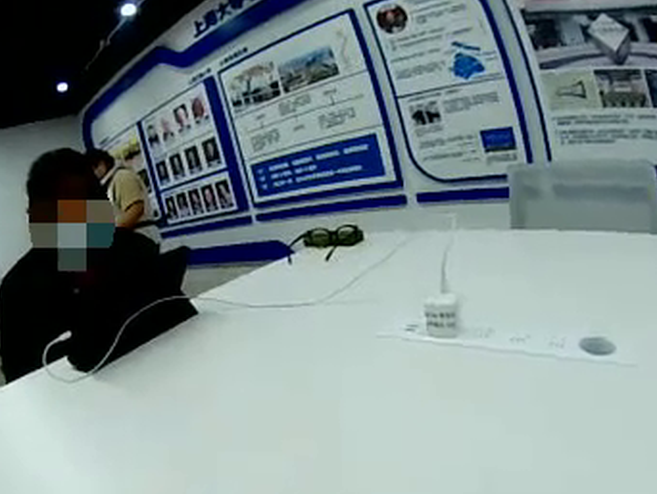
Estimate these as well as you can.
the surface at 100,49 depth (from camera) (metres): 3.24
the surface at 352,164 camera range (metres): 2.43
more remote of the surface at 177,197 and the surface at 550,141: surface at 177,197
